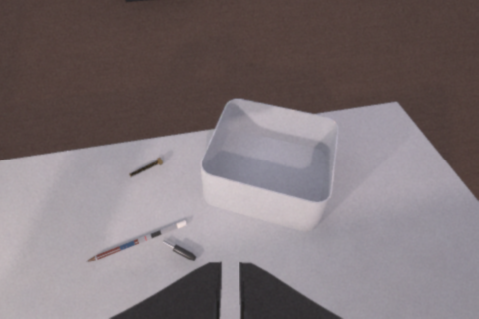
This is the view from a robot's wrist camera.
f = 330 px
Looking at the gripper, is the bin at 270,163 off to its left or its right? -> Right.
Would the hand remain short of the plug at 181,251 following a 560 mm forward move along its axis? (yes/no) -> No.
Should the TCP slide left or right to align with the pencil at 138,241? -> Left.
